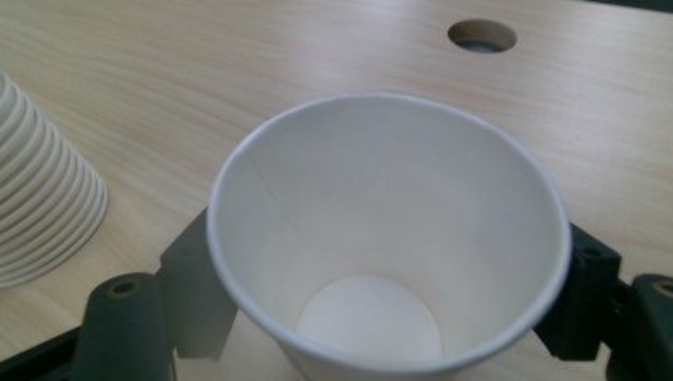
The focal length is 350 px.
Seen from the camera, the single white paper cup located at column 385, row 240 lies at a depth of 4.6in.
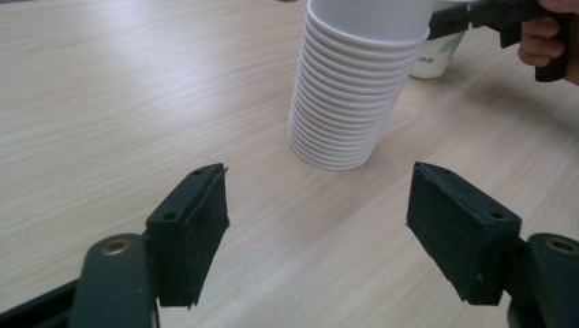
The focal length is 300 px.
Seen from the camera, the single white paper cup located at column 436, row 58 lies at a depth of 12.2in.
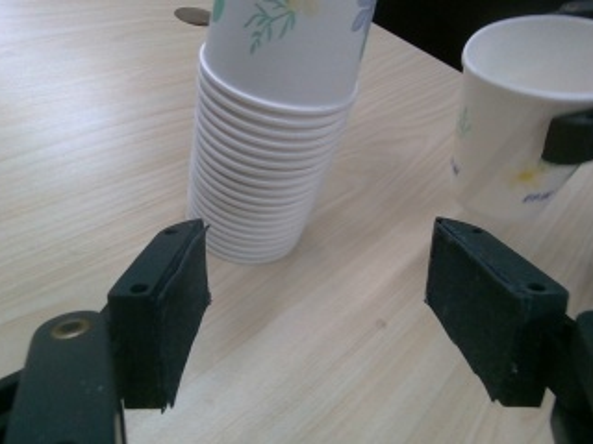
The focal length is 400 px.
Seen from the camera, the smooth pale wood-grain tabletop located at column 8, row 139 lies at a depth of 9.7in.
